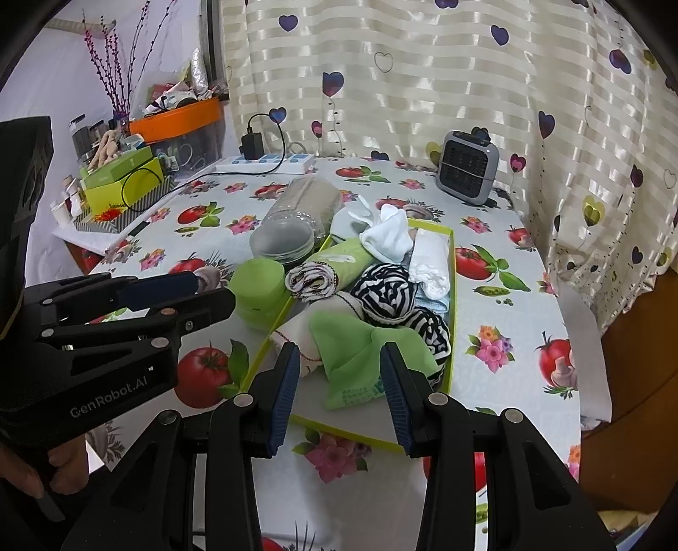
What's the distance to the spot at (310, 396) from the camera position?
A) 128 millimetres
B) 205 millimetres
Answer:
B) 205 millimetres
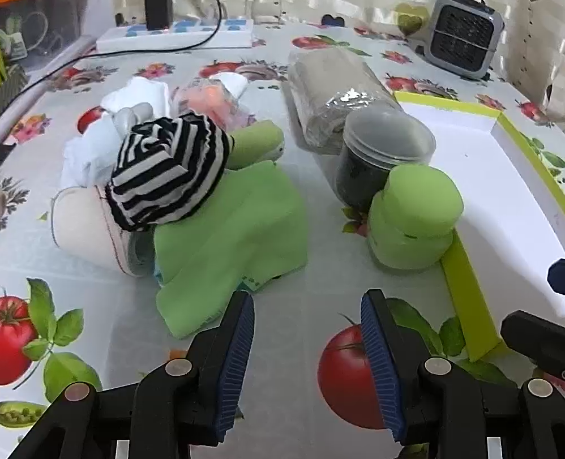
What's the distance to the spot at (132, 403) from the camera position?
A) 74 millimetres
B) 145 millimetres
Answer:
A) 74 millimetres
